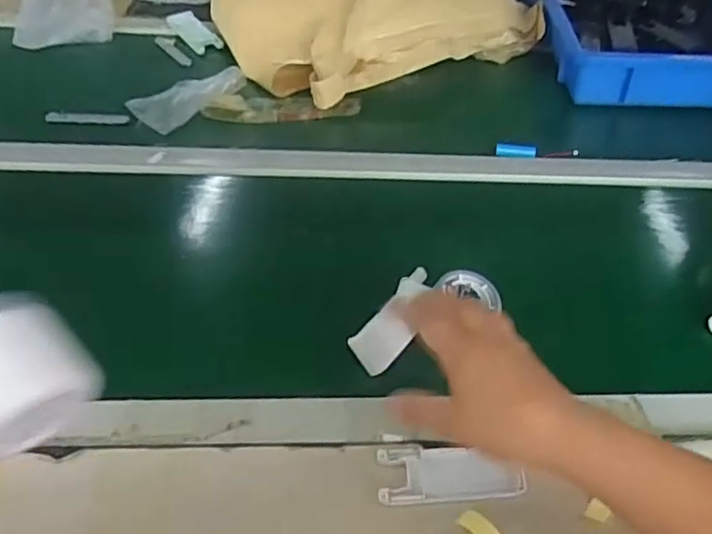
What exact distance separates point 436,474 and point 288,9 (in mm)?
680

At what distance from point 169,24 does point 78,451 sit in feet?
2.402

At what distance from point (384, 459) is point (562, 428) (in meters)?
0.169

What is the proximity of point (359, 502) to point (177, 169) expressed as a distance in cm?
47.9

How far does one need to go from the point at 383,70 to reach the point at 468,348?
54.5 cm

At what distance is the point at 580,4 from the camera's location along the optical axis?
99.7cm

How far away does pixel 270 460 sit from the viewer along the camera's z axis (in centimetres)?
47.1

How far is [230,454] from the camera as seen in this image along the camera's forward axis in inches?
18.70

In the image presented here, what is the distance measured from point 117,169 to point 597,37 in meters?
0.687

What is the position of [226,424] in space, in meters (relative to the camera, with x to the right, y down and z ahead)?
(-0.096, 0.121, 0.500)

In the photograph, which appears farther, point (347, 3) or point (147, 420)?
point (347, 3)

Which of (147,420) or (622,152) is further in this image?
(622,152)

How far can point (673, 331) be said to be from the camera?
0.560 m

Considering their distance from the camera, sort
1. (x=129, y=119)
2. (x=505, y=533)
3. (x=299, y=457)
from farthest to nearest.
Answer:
1. (x=129, y=119)
2. (x=299, y=457)
3. (x=505, y=533)

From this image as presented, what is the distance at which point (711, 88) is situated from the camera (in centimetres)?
80.4

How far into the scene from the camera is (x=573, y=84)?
823 mm

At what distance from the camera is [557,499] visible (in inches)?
16.73

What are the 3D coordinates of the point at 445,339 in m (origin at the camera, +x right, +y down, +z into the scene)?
(0.057, 0.046, 0.394)

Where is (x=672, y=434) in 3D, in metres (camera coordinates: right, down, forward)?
(0.249, 0.132, 0.461)

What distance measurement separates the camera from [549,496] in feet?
1.398

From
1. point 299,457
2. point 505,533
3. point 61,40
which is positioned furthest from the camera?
point 61,40

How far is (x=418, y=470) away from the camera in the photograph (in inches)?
17.75

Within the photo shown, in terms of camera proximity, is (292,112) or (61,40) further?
(61,40)
